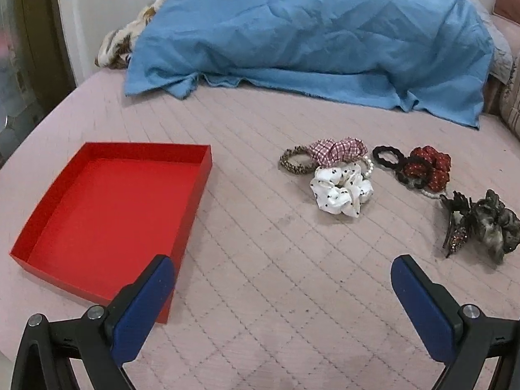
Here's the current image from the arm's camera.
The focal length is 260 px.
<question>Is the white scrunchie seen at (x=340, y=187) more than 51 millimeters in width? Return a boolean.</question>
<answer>true</answer>
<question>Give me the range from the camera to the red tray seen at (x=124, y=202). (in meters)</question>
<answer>About 0.292 meters from the camera.</answer>
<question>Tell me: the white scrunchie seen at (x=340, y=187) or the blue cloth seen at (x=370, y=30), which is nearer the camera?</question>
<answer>The white scrunchie sits closer.</answer>
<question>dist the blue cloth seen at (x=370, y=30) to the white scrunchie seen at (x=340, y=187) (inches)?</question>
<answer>Roughly 16.3 inches.</answer>
